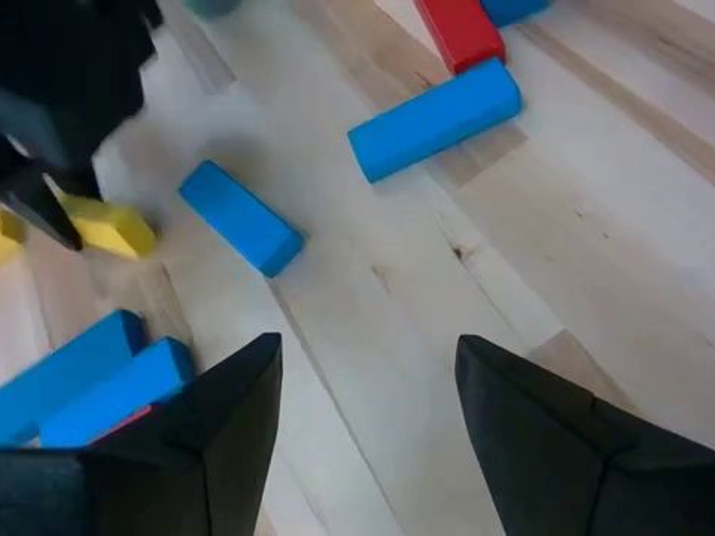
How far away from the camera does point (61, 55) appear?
5.83 inches

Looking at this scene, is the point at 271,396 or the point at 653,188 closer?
the point at 271,396

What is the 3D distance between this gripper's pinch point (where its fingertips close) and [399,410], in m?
0.084

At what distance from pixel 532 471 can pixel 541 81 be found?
0.644 ft

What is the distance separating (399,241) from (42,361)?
0.606ft

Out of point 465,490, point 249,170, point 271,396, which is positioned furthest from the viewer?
point 249,170

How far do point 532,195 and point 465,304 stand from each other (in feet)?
0.178

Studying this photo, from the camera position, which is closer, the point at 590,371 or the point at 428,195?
the point at 590,371

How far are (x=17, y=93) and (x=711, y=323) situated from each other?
0.771ft

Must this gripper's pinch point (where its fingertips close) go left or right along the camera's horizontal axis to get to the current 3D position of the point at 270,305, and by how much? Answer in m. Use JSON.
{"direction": "left", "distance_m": 0.044}

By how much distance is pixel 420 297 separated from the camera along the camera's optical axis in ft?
0.659

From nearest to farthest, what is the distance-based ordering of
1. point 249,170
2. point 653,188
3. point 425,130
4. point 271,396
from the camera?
point 271,396 < point 653,188 < point 425,130 < point 249,170

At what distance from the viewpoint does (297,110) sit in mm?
262

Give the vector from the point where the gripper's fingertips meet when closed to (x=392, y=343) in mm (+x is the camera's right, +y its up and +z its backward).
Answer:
(10, -10, -87)

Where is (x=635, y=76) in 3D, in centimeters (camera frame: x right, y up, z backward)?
(11.8, 8.1, -21.1)

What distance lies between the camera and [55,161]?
15.7 cm

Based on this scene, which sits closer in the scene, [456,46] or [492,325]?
[492,325]

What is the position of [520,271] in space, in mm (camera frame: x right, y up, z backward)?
(64, -1, -193)

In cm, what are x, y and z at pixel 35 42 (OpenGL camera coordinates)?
(-10.4, 7.3, -14.8)

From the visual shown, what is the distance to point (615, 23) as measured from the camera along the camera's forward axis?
0.224 meters

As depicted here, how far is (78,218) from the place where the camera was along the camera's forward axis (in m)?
0.240

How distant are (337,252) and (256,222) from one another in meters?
0.040

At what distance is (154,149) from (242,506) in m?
0.263

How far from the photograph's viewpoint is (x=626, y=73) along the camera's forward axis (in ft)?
0.699

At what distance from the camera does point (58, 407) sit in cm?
21.5

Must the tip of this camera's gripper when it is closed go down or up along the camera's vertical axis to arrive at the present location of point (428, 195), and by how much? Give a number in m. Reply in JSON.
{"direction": "up", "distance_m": 0.052}

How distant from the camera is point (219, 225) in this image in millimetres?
229
